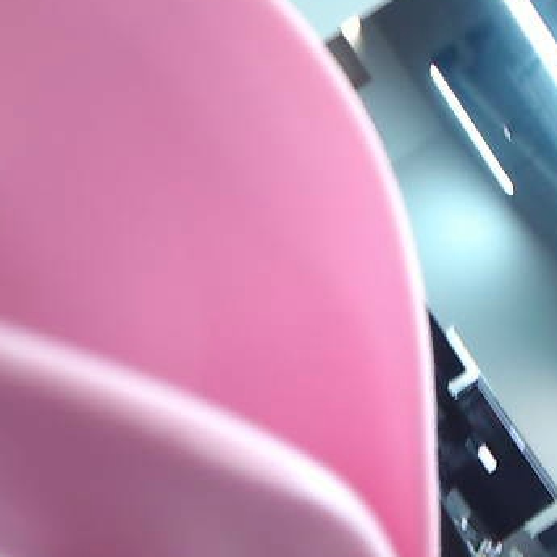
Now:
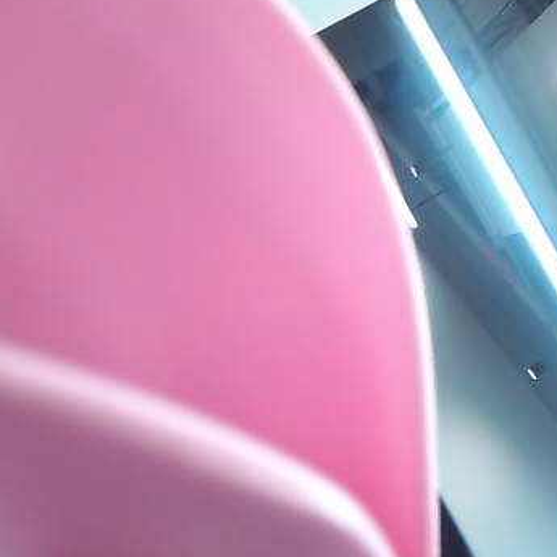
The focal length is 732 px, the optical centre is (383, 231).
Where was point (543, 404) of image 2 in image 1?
out of view
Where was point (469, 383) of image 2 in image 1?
out of view
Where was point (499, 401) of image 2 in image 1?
out of view
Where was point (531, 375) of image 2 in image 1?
out of view
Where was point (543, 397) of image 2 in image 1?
out of view
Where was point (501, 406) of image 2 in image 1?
out of view
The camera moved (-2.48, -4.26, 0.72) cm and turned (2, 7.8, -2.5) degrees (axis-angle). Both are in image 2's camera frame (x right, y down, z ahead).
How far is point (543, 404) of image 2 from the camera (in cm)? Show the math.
Match in image 1: out of view, so can't triangulate
Estimated depth ~ 486.2 cm
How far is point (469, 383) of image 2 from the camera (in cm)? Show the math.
Match in image 1: out of view, so can't triangulate
Estimated depth ~ 489.3 cm
